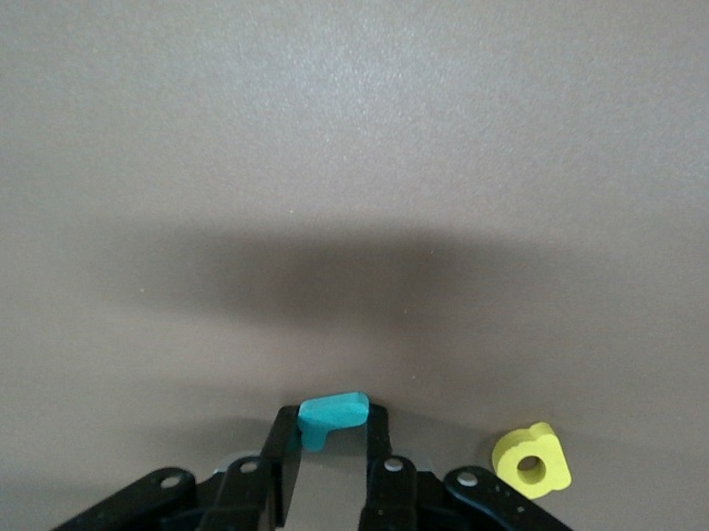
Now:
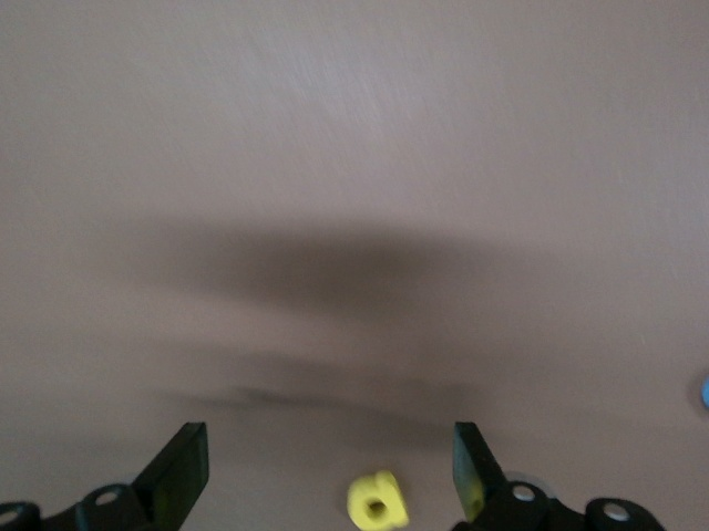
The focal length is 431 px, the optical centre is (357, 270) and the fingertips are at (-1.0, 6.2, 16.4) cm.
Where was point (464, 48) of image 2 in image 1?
out of view
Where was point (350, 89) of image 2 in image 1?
out of view
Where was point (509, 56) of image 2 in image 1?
out of view
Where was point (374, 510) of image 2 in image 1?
[529, 470]
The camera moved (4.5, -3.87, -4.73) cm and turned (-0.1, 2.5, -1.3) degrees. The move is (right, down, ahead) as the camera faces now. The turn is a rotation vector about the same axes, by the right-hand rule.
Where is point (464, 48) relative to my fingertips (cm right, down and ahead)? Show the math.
In image 1: out of view, so can't triangulate
Estimated depth ≈ 16.4 cm
Right of the camera ≈ 4.1 cm
Down from the camera ≈ -8.6 cm
From the fingertips = (right, down, depth) − fingertips = (4.1, -8.6, 16.4) − (-1.0, 6.2, 16.4) = (5.1, -14.8, 0.0) cm
Between the fingers? no
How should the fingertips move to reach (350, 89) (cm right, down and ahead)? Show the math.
In image 1: out of view, so can't triangulate
Estimated depth ≈ 16.6 cm
Right of the camera = (x − centre x) × depth ÷ focal length = (350 − 357) × 16.6 ÷ 431 = -0.3 cm
Down from the camera = (y − centre y) × depth ÷ focal length = (89 − 270) × 16.6 ÷ 431 = -7.0 cm
From the fingertips = (right, down, depth) − fingertips = (-0.3, -7.0, 16.6) − (-1.0, 6.2, 16.4) = (0.7, -13.2, 0.2) cm
Between the fingers? no
